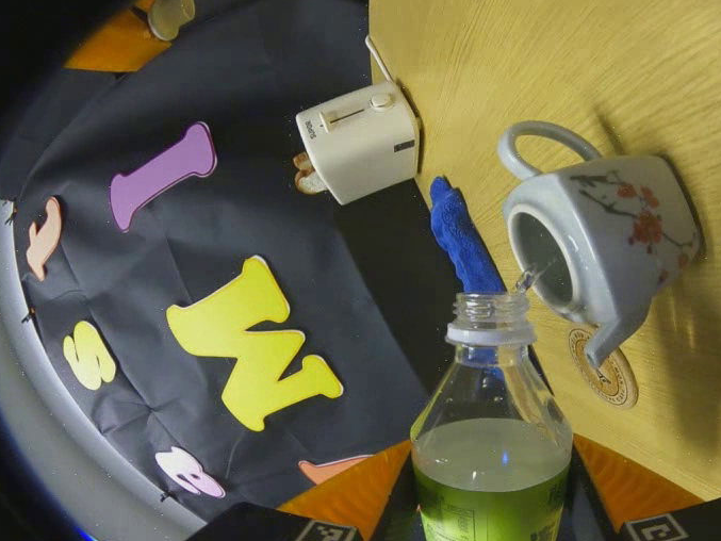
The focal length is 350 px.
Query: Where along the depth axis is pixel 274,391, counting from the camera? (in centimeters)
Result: roughly 62.1cm
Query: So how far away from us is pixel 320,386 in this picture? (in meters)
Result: roughly 0.611m
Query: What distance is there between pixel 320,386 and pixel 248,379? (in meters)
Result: roughly 0.152m
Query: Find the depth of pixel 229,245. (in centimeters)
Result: roughly 61.3cm
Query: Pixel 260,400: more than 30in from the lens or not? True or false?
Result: false
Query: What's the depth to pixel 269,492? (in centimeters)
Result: roughly 66.2cm
